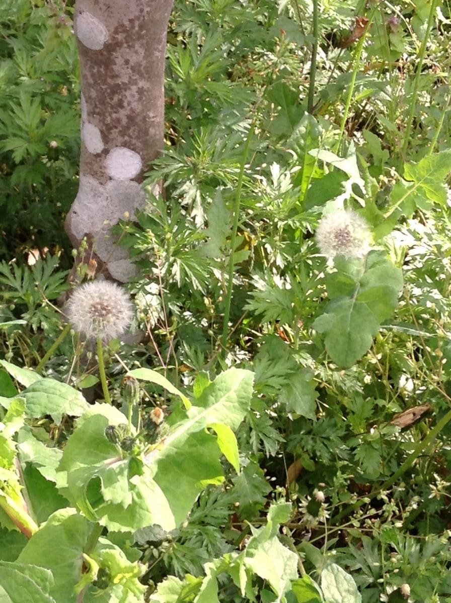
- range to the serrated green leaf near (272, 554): 25.1 in
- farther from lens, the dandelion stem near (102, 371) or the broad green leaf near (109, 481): the dandelion stem
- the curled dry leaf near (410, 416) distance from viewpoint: 32.0 in
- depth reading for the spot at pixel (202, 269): 30.2 in
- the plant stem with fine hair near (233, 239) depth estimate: 28.7 in
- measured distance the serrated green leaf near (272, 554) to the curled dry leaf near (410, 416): 8.9 in
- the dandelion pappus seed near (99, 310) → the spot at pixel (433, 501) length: 12.3 in
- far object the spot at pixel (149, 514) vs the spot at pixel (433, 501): the spot at pixel (433, 501)
